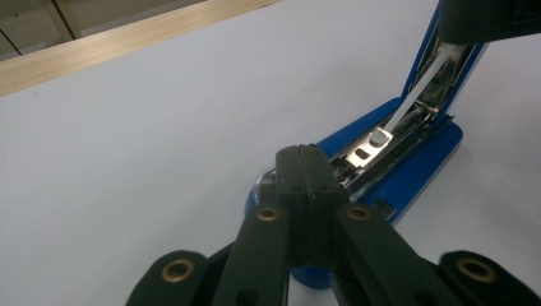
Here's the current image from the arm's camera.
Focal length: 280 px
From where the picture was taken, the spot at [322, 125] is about 17.9cm away.
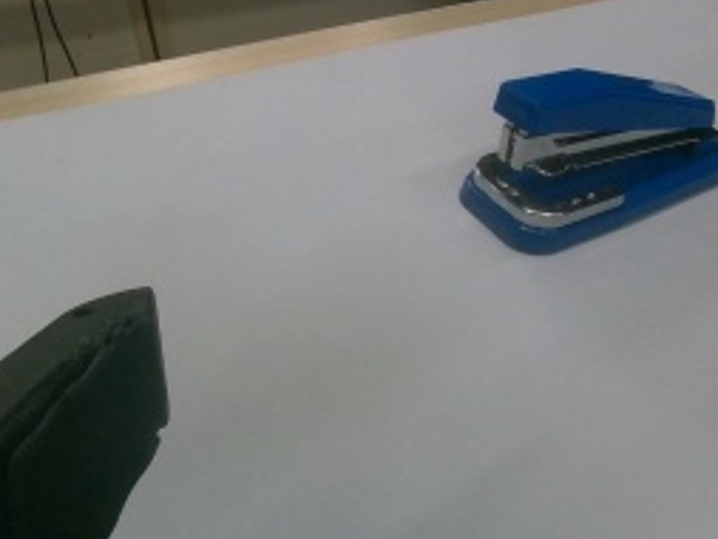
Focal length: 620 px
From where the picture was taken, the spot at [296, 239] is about 25.6cm away.
